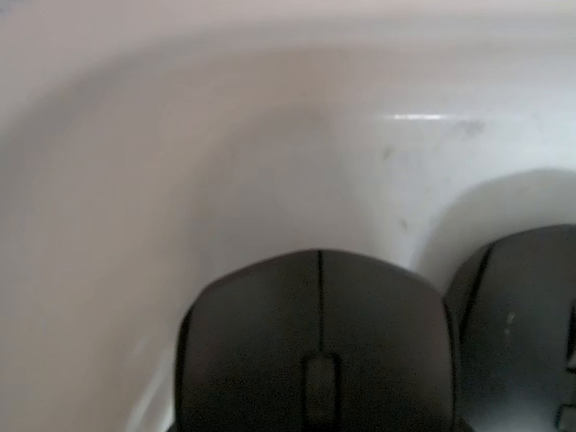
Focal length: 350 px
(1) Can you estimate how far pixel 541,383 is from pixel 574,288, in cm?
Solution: 2.3
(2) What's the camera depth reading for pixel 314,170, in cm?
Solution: 8.5
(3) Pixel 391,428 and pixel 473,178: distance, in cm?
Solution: 5.8
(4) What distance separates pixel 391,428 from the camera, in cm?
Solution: 6.3
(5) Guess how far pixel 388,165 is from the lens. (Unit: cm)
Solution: 8.4
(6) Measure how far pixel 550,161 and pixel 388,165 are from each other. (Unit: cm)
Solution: 4.0
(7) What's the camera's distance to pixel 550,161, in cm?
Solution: 8.1
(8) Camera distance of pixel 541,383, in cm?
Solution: 8.1
